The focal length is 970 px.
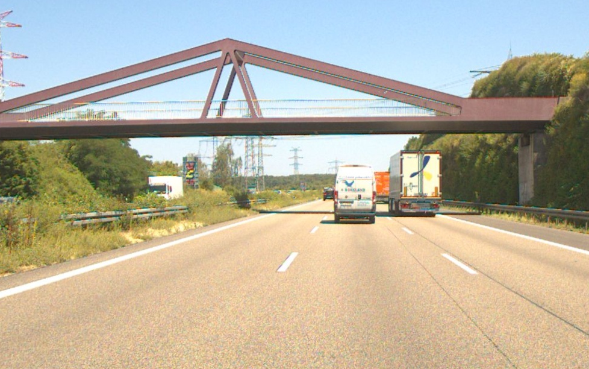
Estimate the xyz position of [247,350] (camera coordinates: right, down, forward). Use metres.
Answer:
(-0.45, 1.54, 9.54)

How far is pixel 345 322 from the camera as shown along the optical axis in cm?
1151

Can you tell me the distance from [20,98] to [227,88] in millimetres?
14986

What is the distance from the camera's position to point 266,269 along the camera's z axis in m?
19.3

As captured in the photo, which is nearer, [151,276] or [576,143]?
[151,276]

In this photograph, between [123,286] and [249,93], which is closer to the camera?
[123,286]

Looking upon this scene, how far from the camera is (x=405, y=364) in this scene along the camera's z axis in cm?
867

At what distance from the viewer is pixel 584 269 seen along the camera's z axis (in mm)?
19074

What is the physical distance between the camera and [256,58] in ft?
242

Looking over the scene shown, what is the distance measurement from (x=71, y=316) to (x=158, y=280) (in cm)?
480

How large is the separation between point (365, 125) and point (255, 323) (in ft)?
184

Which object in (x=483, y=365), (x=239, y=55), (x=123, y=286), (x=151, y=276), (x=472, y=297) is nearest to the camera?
(x=483, y=365)

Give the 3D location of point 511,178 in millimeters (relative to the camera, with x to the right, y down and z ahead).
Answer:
(17758, -508, 78858)

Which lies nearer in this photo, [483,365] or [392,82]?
[483,365]

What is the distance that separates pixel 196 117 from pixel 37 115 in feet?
47.6

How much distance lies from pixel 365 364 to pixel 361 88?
65392mm

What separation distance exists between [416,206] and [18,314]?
48641mm

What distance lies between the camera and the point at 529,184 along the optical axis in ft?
224

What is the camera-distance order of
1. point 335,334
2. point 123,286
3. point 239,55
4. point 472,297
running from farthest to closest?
point 239,55 > point 123,286 > point 472,297 > point 335,334

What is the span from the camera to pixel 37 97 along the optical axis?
68.0 m

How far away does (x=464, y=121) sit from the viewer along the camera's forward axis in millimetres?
66659

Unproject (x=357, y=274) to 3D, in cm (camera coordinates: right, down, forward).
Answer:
(117, 160, 1799)

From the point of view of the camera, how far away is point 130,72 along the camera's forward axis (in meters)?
67.6
